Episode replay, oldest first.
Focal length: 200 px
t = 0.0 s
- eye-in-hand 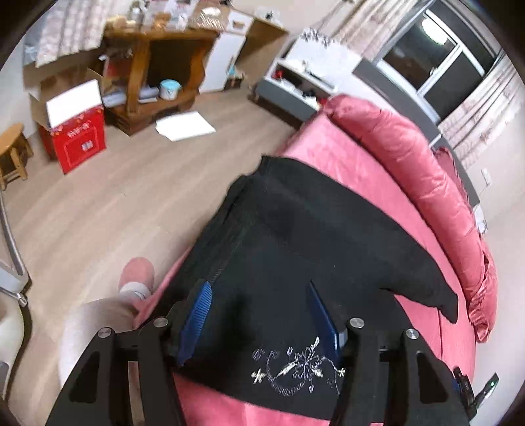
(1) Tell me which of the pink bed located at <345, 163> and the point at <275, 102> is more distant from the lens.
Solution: the point at <275, 102>
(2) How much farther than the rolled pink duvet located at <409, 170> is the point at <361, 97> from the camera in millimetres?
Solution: 730 mm
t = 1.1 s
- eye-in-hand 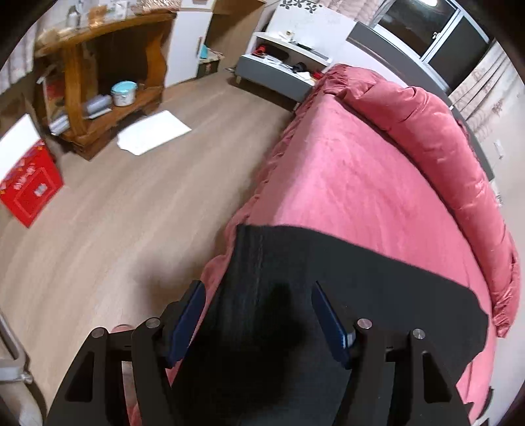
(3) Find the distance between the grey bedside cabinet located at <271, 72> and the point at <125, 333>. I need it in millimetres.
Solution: 1362 mm
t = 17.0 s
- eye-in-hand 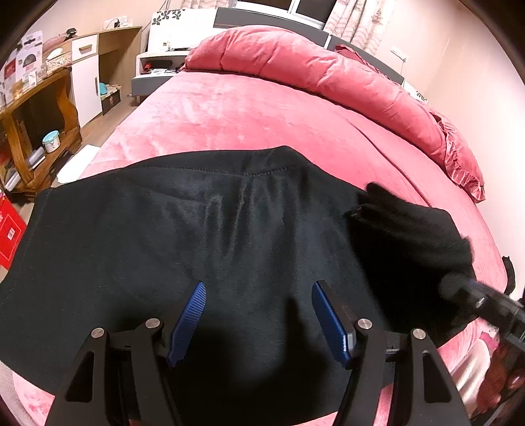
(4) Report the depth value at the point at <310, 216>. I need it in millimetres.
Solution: 177 mm
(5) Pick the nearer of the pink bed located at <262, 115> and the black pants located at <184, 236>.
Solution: the black pants
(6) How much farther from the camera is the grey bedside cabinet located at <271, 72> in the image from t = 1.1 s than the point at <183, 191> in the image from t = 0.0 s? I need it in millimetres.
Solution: 188 mm
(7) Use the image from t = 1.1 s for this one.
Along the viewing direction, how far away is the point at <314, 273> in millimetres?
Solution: 149 mm
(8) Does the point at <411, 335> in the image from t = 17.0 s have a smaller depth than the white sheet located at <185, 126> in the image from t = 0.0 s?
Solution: yes
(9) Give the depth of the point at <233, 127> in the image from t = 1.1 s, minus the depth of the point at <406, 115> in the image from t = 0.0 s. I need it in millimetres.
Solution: -229 mm
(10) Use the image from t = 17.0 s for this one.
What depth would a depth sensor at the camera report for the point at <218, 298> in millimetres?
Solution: 128 mm
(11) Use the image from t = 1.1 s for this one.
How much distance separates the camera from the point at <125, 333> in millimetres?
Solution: 66 mm
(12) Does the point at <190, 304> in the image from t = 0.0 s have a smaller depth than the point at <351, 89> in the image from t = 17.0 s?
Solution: yes
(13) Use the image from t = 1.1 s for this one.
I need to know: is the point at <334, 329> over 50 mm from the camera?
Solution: yes
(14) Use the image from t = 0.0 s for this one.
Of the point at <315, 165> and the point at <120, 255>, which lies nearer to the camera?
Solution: the point at <315, 165>
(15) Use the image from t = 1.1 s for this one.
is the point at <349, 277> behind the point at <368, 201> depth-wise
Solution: no
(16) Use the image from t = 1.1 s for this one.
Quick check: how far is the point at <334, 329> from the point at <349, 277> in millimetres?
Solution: 92 mm
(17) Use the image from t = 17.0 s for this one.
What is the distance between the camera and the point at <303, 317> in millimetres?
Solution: 129 mm
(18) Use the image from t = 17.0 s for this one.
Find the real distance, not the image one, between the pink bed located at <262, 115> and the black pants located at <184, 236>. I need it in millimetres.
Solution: 276 mm
